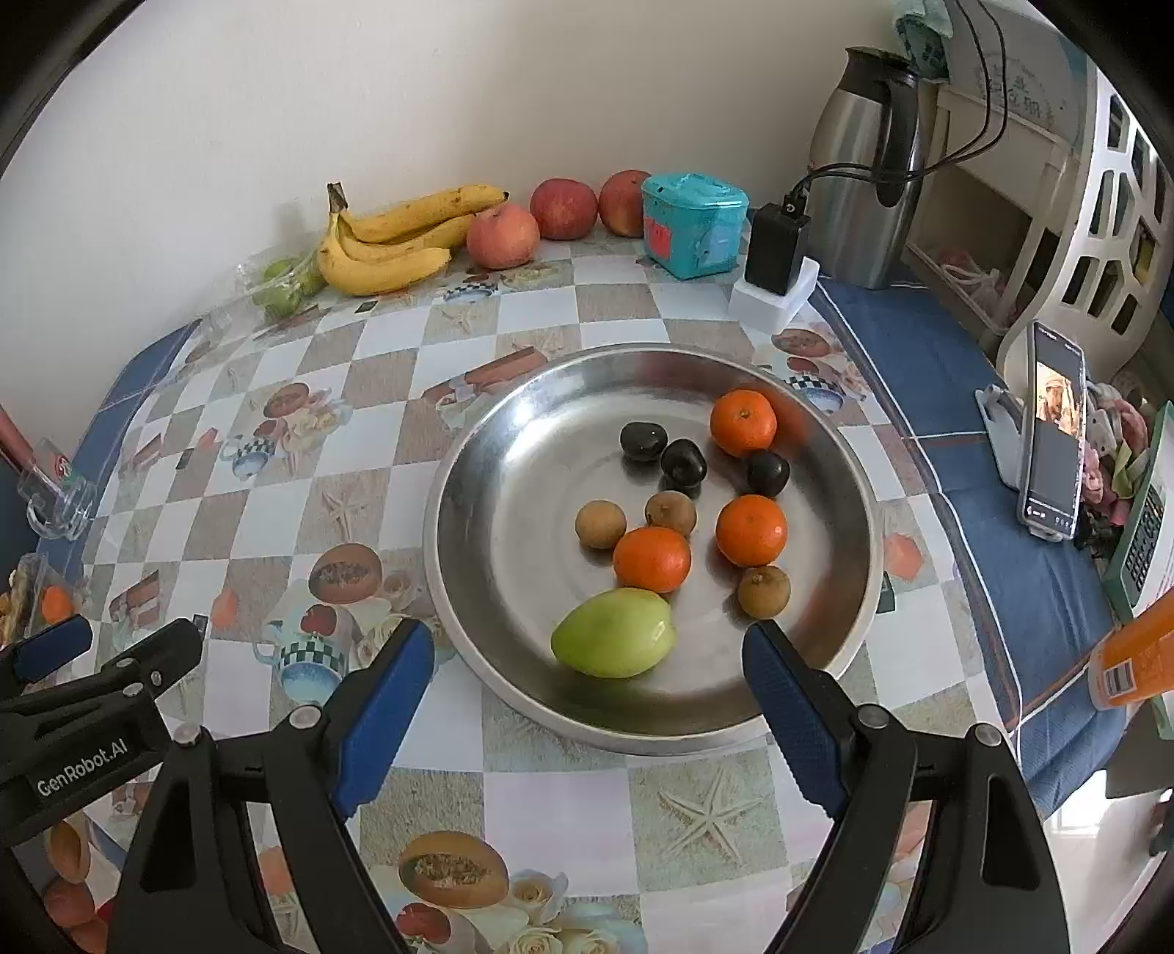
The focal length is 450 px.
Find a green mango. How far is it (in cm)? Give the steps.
Position in the image: (617, 634)
Edge pixels: (553, 651), (671, 620)
Size in the image = √((671 - 553)² + (651 - 620)²) = 122 px
Physical size ≈ 5.3 cm
Distance = focal length · physical size / size in the image = 450 · 5.3 / 122 = 19.5 cm
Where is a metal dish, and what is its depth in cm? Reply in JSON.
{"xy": [507, 564], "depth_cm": 23.5}
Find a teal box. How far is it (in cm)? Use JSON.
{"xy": [695, 216], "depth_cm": 31.4}
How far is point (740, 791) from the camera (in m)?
0.165
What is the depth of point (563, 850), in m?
0.156
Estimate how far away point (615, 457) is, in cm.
26.9
